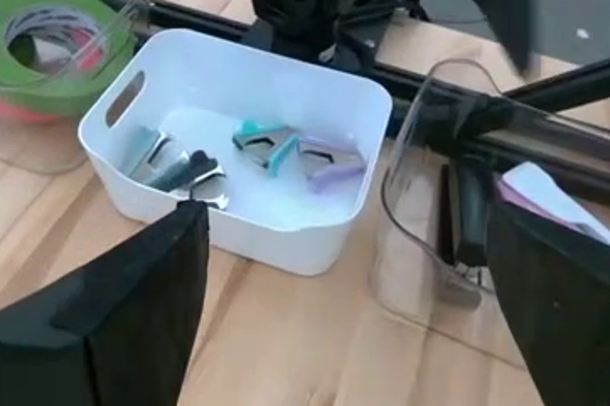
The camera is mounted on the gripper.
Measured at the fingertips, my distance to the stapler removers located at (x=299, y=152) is 34 cm.
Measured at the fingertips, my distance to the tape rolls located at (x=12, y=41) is 42 cm.
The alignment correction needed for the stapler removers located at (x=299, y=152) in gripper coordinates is 1 cm to the left and 11 cm down.
